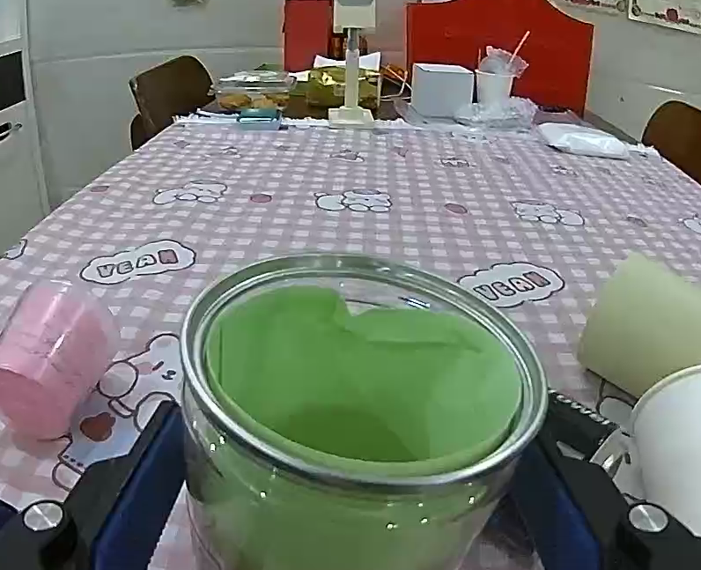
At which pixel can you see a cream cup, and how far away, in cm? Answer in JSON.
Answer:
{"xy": [667, 327], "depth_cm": 26.0}

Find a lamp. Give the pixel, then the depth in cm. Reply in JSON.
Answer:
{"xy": [355, 49], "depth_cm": 81.7}

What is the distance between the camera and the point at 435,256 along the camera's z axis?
460 mm

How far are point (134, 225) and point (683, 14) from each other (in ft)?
4.796

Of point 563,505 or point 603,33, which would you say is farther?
point 603,33

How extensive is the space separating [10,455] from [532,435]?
0.269 metres

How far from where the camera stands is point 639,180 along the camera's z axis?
0.691 metres

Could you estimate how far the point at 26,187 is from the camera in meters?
1.384

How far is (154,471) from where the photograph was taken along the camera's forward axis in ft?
0.307

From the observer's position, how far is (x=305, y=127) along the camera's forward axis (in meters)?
0.824

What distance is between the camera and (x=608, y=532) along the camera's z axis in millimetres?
73

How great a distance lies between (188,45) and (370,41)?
18.60 inches

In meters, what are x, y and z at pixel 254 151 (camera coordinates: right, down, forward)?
(-0.129, -0.181, 0.714)

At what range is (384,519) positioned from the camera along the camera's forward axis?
0.084m

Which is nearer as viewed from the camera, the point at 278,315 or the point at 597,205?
the point at 278,315

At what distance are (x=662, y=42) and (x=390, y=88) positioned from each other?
797mm

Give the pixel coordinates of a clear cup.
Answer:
[346,481]

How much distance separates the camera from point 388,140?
2.535 feet

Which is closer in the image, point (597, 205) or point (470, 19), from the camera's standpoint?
point (597, 205)

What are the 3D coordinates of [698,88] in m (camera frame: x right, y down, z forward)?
(0.995, -0.550, 1.246)
